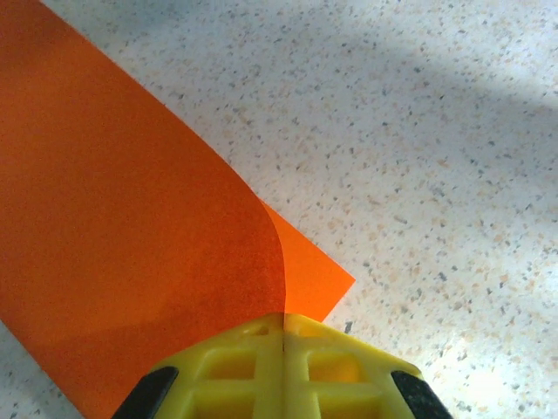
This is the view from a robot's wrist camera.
(1) Would the paper at pixel (131, 219) be farther from the viewpoint than the tabletop at pixel (436, 131)?
Solution: no
(2) Depth to the surface at (170, 128), please. A rough figure will do.
Solution: 153 millimetres
(3) Range to the surface at (39, 37)? A rough figure will do.
Solution: 165 millimetres
(4) Distance from camera: which is greater, the surface at (226, 22) or the surface at (420, 182)?
Solution: the surface at (226, 22)
(5) Which is farther from the spot the photo was taken from, the surface at (166, 275) or the surface at (202, 119)?
Solution: the surface at (202, 119)
